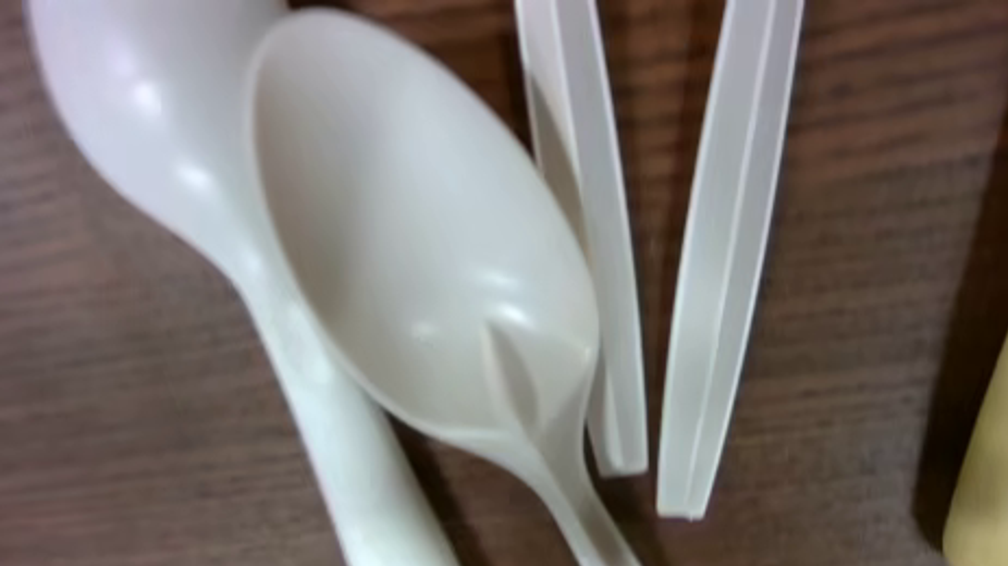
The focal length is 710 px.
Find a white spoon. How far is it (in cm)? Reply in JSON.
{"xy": [146, 57], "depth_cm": 8.6}
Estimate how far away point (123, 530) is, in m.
0.121
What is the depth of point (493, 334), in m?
0.098
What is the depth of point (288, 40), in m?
0.083
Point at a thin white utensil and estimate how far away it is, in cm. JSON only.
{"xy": [760, 35], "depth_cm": 9.3}
